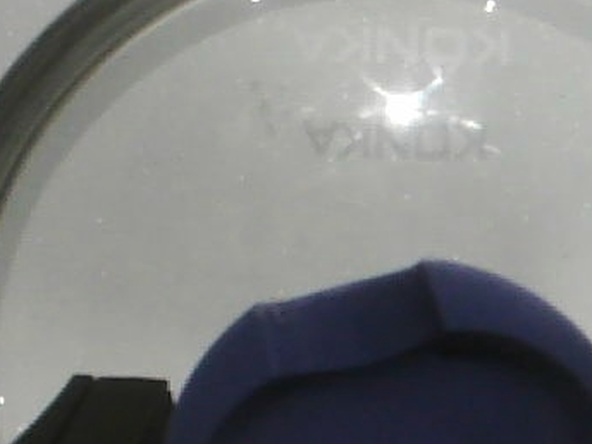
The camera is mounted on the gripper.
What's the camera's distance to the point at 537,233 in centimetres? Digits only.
15.7
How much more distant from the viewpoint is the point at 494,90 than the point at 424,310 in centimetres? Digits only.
5.5
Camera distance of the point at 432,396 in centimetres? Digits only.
10.2
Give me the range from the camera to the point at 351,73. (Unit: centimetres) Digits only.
15.8
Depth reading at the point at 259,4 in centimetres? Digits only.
15.9
